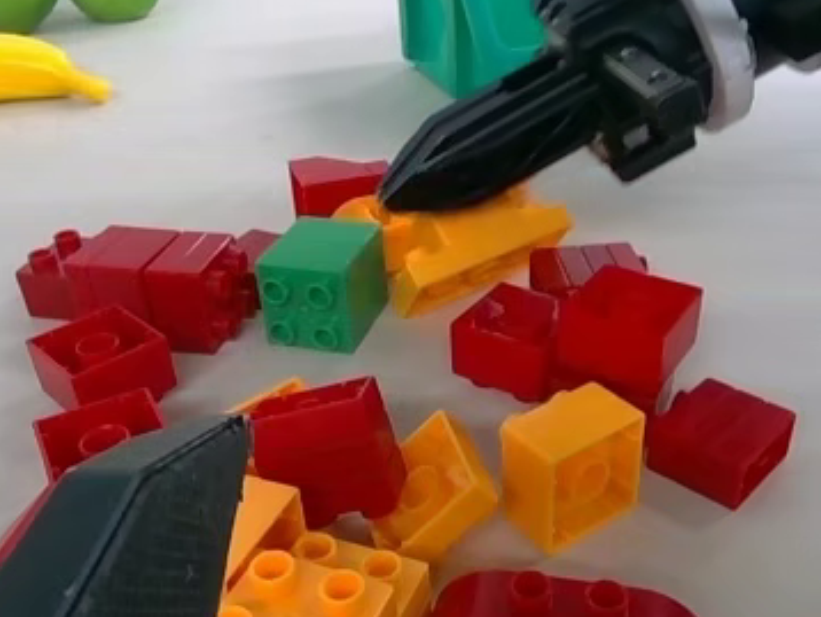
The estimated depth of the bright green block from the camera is 11.1 inches.
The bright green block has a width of 1.8 inches.
